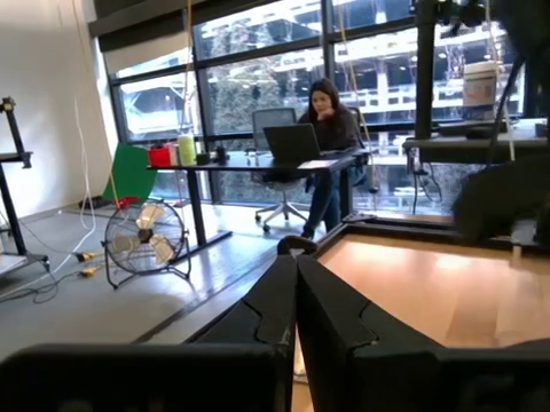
### I need to know if point column 20, row 330 is closer than 3 metres to the camera. (yes/no)
yes

### Can you estimate how far point column 6, row 276 is from the desk at column 225, row 166, in meters? Number only.
1.97

### Tell me how far into the scene the desk at column 225, row 166 sits, measured from the camera. Answer in meters. Number only.
2.36

